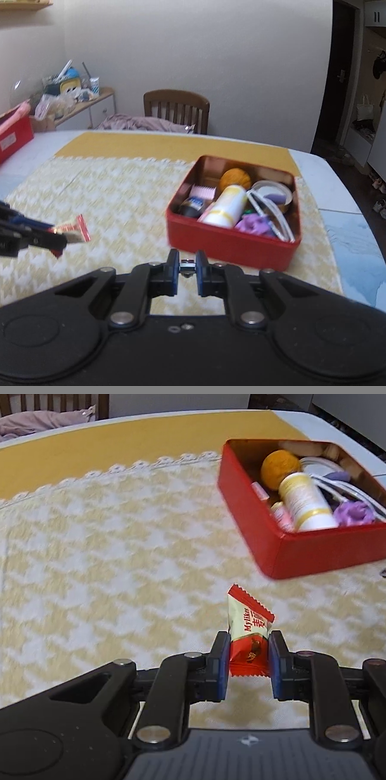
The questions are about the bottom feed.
Prompt: Compute the depth of the point at x=252, y=477 in camera coordinates. Use millimetres.
Response: 420

Prompt: Depth reading at the yellow houndstooth cloth located at x=58, y=556 in millimetres?
Response: 322

Prompt: Judging by depth only, is the red tin box located at x=321, y=552 nearer to the viewer than the point at x=333, y=496?
Response: Yep.

Prompt: Compute the depth of the point at x=161, y=618 in camera coordinates. Use millimetres.
Response: 286

Prompt: Looking at this photo, what's the depth of the point at x=304, y=518 in millimetres?
Response: 314

